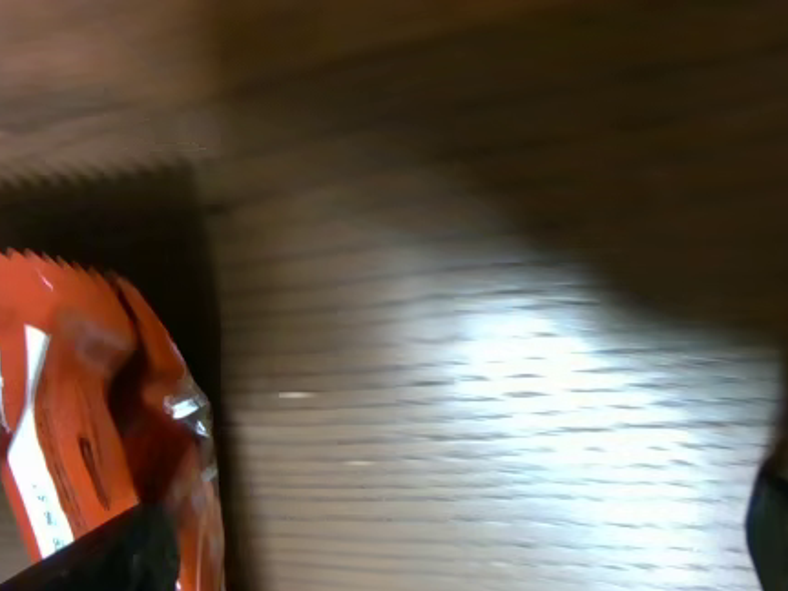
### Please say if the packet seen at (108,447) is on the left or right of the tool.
left

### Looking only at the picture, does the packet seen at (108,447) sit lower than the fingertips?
no

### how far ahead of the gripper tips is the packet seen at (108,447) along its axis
8 millimetres

